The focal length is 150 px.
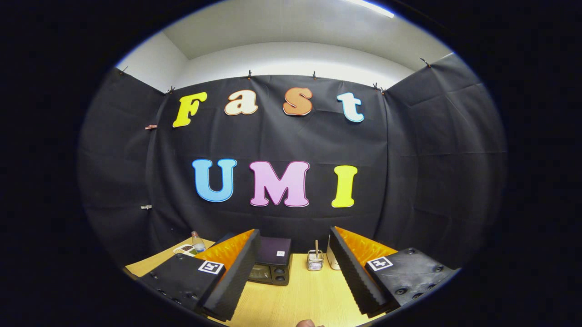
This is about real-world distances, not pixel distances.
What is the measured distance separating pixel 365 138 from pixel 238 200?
998 mm

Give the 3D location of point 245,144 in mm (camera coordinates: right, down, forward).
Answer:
(-318, -187, 910)

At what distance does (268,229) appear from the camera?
2.915 feet

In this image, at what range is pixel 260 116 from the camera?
920mm

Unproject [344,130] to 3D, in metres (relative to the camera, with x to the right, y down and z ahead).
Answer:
(0.343, -0.313, 0.960)

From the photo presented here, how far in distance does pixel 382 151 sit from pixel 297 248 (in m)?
1.01

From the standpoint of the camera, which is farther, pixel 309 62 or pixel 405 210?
pixel 309 62

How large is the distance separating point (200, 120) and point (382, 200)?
59.95 inches

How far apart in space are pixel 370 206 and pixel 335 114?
0.80 m

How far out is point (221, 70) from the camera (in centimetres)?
95.6

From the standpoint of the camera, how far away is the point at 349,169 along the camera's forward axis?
947mm

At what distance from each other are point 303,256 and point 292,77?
4.596 feet

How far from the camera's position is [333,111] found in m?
0.96

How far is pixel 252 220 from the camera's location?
886 mm

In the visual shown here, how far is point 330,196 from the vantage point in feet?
3.05

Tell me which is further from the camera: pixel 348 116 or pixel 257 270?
pixel 348 116

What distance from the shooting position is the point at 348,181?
37.11 inches

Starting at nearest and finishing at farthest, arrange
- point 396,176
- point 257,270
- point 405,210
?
point 257,270
point 405,210
point 396,176

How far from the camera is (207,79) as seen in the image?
3.087 feet

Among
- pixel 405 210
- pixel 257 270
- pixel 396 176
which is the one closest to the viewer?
pixel 257 270

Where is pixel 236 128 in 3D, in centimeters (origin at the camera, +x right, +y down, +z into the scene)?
(-39.1, -31.3, 91.0)

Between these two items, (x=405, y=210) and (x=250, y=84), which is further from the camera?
(x=250, y=84)

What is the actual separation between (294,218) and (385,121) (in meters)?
1.10
